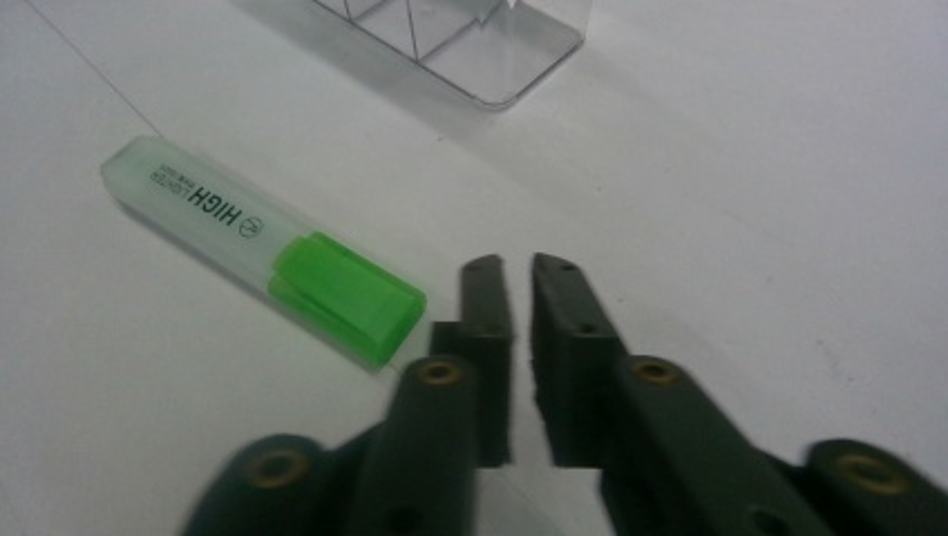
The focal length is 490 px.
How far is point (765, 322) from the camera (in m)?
0.143
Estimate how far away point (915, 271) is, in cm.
14.9
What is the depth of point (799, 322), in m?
0.143
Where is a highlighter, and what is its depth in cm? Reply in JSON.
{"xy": [269, 253], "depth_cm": 14.2}
